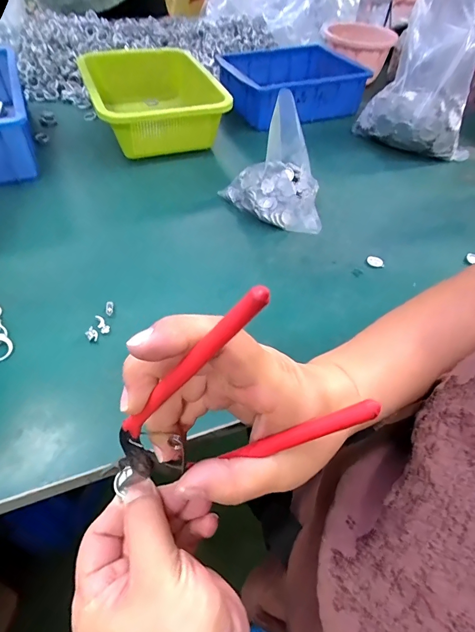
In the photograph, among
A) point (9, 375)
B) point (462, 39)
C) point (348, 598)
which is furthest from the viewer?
point (462, 39)

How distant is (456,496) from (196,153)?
21.86 inches

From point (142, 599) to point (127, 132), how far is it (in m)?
0.525

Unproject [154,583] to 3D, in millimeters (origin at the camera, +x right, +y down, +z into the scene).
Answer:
(-40, 127, 179)

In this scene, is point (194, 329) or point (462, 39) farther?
point (462, 39)

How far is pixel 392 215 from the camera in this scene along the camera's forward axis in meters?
0.503

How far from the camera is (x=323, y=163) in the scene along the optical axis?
0.579 meters

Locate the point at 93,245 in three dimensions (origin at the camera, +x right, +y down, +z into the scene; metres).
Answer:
(-0.167, -0.082, 0.440)

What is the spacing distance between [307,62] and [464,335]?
0.659m

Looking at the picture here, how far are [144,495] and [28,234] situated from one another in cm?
36.5

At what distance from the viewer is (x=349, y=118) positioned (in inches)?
27.56

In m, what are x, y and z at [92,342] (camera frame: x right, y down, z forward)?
(-0.134, 0.024, 0.348)

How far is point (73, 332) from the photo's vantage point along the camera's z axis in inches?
13.88

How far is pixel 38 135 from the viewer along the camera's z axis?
584 mm

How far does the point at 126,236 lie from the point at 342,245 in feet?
0.857

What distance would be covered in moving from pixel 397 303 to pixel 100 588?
0.361m

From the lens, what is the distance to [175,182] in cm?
53.7

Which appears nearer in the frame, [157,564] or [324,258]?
[157,564]

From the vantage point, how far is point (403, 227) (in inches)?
19.23

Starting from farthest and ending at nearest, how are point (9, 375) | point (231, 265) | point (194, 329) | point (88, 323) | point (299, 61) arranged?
point (299, 61), point (231, 265), point (88, 323), point (9, 375), point (194, 329)

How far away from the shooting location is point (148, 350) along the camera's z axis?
14.8cm

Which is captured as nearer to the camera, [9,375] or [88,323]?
[9,375]

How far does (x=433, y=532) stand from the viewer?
170mm
